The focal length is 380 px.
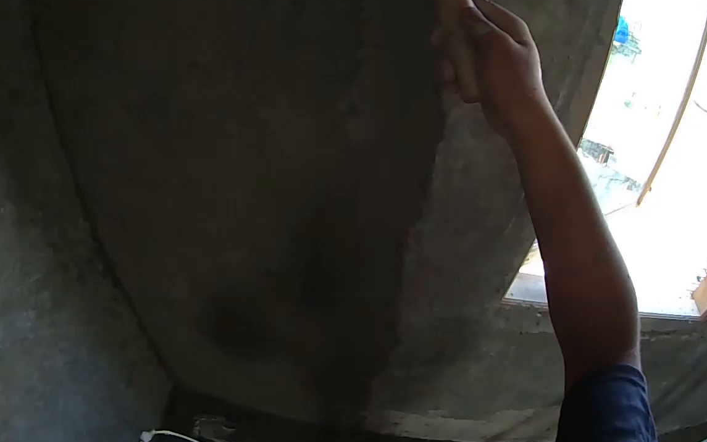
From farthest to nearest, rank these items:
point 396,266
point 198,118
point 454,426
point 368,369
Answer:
point 454,426 > point 368,369 > point 396,266 > point 198,118

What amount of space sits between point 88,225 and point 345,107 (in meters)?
0.69

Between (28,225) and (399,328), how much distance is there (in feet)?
2.80

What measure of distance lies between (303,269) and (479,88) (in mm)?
553

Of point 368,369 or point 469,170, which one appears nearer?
point 469,170

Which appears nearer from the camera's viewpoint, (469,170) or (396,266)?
(469,170)

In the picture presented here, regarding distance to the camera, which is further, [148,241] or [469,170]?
[148,241]

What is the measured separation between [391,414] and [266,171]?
99.1cm

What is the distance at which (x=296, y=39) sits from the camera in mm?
481

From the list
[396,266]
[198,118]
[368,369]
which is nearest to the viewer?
[198,118]

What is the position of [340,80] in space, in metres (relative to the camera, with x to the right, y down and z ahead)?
(-0.015, -0.199, 0.515)

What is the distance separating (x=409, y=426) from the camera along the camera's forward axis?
129.0cm

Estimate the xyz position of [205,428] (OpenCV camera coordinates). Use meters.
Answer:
(-0.552, 0.804, 1.227)

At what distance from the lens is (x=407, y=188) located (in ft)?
2.04

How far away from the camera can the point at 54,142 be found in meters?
0.60

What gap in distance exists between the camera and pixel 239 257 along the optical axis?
0.78 metres

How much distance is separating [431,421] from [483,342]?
551 millimetres

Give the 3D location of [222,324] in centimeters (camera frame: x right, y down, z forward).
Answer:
(-34.6, 28.0, 95.0)

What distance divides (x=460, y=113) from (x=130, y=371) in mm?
1216

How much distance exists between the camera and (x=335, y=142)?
0.59m

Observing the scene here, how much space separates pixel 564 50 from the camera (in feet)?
1.41

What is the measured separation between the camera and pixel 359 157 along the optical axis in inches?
23.58

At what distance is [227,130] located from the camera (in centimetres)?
59.1
